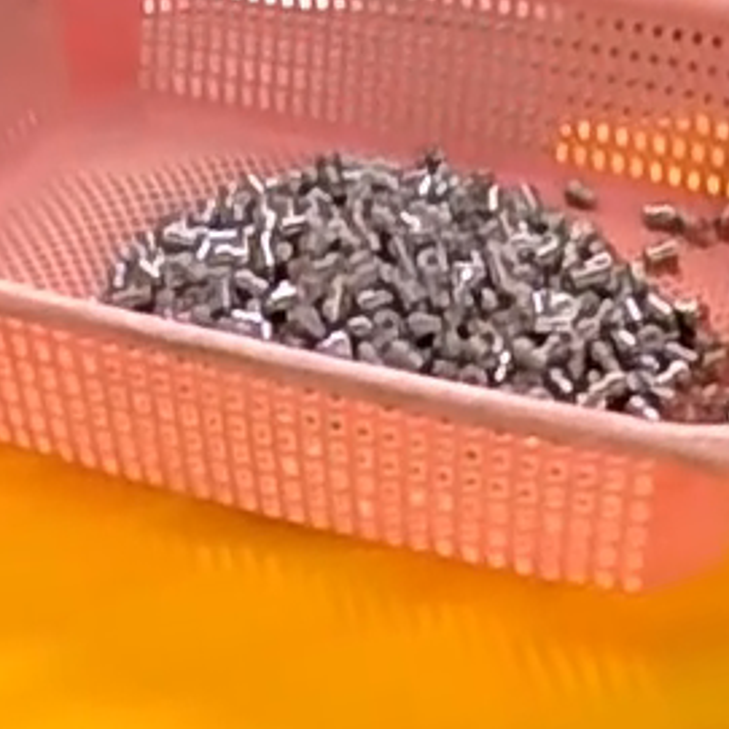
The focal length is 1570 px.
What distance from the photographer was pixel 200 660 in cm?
36.7

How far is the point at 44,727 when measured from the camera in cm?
35.2

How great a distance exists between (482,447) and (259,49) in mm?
233

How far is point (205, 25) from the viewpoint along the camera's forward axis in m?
0.527

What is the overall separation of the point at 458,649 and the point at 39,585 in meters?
0.099

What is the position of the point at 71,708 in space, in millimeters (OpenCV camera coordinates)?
(-65, 76, 356)

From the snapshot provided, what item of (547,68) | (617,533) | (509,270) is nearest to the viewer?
(617,533)

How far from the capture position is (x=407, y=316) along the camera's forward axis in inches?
16.93

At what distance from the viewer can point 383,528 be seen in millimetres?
372

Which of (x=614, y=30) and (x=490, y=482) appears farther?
(x=614, y=30)

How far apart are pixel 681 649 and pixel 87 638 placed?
0.137 metres

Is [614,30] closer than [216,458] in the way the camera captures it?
No

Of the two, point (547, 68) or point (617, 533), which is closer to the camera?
point (617, 533)

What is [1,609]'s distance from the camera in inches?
14.60

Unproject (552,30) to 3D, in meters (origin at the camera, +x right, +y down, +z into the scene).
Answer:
(0.060, -0.106, 0.495)

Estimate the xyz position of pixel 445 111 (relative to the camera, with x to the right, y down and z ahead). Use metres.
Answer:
(0.027, -0.085, 0.522)

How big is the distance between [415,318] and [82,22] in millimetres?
177

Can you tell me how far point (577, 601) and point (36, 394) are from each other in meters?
0.137

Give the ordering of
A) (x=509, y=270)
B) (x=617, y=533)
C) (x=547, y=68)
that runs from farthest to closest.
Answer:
(x=547, y=68) > (x=509, y=270) > (x=617, y=533)

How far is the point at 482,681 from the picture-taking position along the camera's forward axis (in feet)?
1.183

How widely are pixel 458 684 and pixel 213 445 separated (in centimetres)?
7.7

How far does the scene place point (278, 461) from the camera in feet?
1.202

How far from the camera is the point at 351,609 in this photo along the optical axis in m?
0.375
